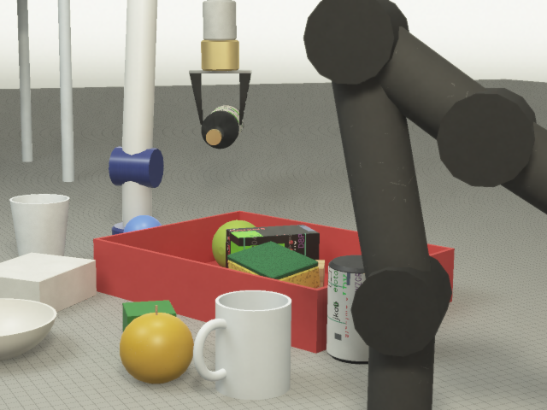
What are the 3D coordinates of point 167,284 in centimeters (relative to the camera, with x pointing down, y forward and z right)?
(10.4, 129.8, -13.8)

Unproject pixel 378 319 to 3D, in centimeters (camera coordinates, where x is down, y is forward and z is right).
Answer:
(9.1, 78.5, 8.3)

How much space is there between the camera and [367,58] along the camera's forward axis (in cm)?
75.2

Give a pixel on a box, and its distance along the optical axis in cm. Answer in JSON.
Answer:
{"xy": [49, 279], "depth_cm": 127.1}

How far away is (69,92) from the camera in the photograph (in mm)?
2325

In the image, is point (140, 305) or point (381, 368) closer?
point (381, 368)

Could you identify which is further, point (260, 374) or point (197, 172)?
point (197, 172)

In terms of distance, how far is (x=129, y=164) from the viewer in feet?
5.368

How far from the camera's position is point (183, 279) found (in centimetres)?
127.7

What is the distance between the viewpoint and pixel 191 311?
4.185 feet

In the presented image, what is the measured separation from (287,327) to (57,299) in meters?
0.408

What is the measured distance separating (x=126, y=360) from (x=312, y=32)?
1.411ft

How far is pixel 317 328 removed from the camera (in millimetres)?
1141

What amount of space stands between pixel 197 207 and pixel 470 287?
0.762m

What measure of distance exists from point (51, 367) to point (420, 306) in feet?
1.594

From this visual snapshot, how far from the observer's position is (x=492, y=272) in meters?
1.531

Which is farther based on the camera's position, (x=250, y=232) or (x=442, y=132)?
(x=250, y=232)

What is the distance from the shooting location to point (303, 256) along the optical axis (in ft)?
4.136

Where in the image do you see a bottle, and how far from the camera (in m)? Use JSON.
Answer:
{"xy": [222, 126], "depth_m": 1.988}
